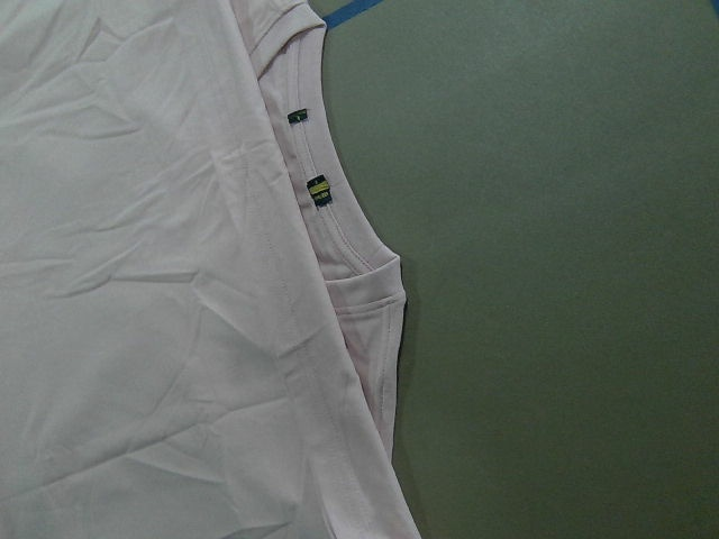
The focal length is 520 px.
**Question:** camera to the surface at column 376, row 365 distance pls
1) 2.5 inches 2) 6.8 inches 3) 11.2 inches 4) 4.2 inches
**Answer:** 3)

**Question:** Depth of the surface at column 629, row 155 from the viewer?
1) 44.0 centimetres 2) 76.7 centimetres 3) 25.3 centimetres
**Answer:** 3)

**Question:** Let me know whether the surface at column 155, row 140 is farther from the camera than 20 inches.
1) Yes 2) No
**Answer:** 2)

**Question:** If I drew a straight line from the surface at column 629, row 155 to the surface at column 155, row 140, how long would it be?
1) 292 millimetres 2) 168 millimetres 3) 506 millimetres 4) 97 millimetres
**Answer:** 1)

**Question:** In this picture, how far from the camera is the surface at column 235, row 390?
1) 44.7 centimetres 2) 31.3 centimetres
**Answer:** 2)

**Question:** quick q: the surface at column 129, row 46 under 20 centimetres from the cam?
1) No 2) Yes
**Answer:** 1)

